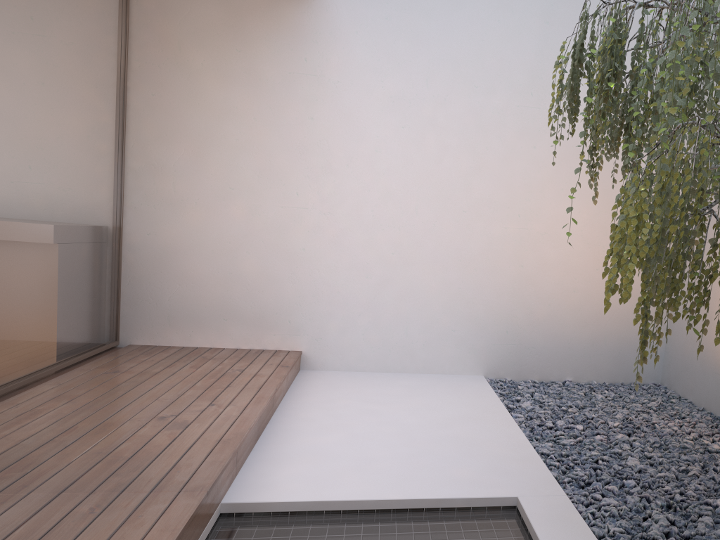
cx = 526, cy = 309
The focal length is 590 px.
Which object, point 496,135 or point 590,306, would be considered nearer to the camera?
point 496,135

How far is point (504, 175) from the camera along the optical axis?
4324 millimetres

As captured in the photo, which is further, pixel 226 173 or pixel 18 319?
pixel 226 173

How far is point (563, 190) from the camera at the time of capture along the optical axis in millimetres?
4442

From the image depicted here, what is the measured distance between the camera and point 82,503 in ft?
5.79

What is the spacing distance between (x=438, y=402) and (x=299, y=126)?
2.08 meters

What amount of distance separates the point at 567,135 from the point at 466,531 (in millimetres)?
3099

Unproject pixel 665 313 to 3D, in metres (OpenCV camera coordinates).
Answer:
(1.12, 0.03, 4.78)

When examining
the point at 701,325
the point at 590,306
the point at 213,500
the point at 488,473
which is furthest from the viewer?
the point at 590,306

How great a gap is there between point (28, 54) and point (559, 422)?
3.21m

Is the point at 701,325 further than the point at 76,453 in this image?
Yes

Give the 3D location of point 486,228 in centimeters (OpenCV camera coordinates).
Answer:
(-30, -60, 434)

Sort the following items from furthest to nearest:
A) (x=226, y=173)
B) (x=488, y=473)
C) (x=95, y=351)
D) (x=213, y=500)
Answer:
(x=226, y=173) → (x=95, y=351) → (x=488, y=473) → (x=213, y=500)

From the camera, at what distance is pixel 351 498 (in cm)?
225

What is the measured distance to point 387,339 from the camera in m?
4.28

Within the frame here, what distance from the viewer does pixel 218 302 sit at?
398 centimetres

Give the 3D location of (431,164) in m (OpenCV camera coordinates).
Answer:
(-0.69, -1.03, 4.19)

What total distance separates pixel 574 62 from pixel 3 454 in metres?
2.48

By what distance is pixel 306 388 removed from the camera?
12.2ft

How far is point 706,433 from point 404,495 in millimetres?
2019

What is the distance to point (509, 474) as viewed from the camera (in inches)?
103

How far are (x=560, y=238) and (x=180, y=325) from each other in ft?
8.82

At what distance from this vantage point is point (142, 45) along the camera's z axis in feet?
12.1
